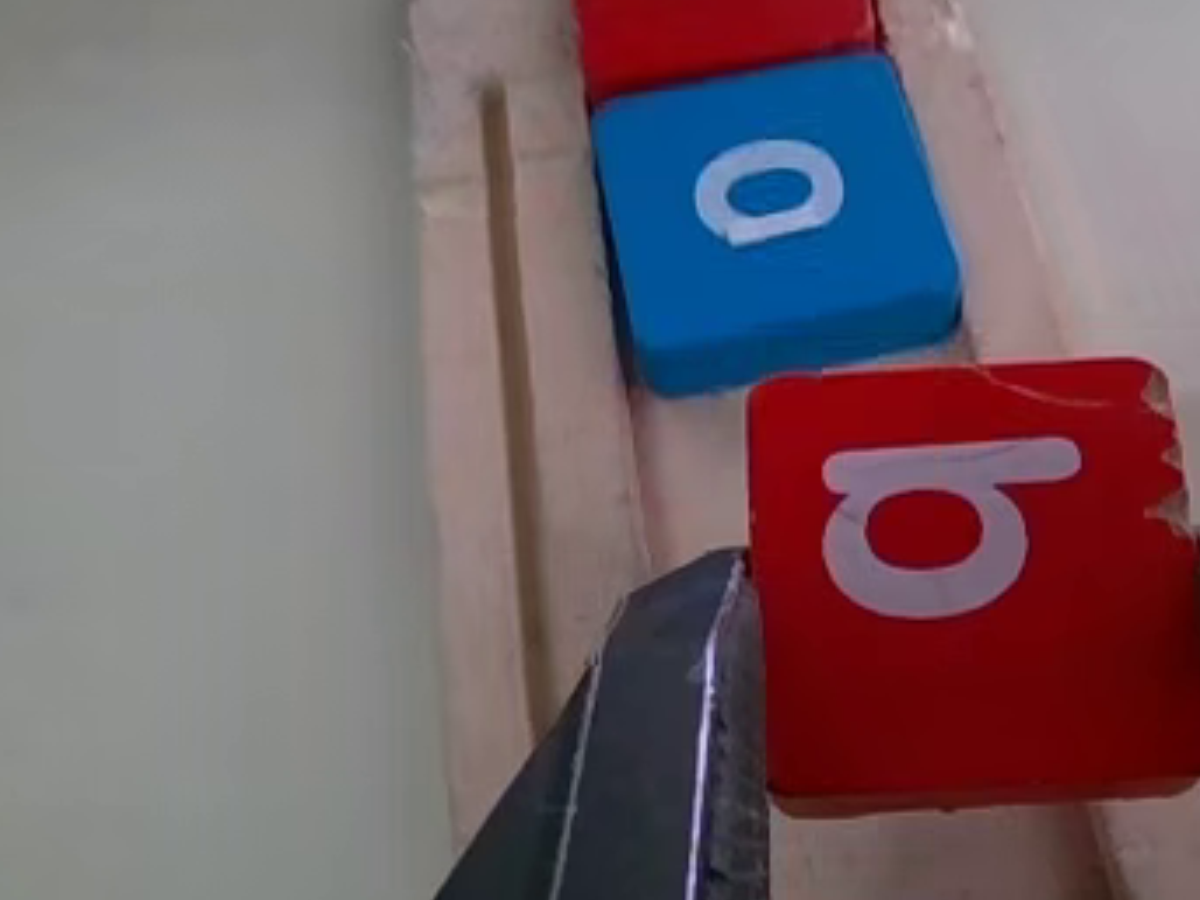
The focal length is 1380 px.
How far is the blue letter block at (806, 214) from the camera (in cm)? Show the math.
Real size ~ 3.2 cm
Edges: (617, 254), (932, 189)
Size in pixels = sqrt((932 - 617)**2 + (254 - 189)**2) = 322 px
Distance from the camera = focal length * real size / size in pixels = 1380 * 3.2 / 322 = 13.7 cm
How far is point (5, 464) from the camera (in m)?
0.137
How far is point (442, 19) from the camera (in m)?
0.157
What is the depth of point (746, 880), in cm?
7.4
